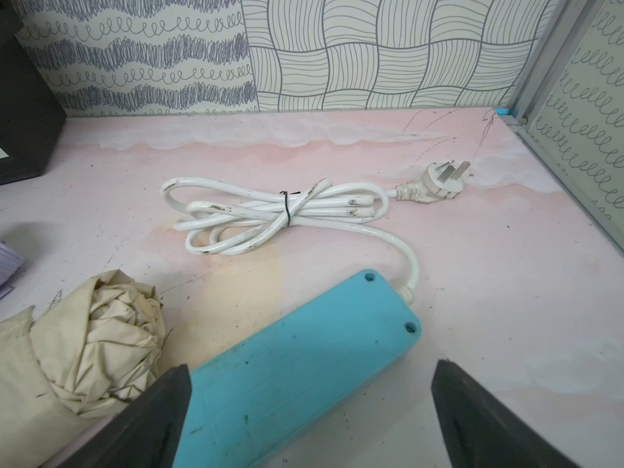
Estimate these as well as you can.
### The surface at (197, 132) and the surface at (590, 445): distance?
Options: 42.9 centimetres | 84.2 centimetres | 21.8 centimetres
42.9 centimetres

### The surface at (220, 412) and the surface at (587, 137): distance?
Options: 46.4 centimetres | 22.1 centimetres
46.4 centimetres

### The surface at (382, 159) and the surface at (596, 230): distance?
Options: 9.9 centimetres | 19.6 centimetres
19.6 centimetres

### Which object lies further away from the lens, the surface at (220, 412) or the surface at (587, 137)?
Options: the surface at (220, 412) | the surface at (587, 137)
the surface at (587, 137)

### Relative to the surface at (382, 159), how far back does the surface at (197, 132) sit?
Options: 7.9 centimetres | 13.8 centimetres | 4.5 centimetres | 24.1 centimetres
4.5 centimetres

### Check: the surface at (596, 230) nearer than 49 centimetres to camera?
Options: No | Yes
Yes

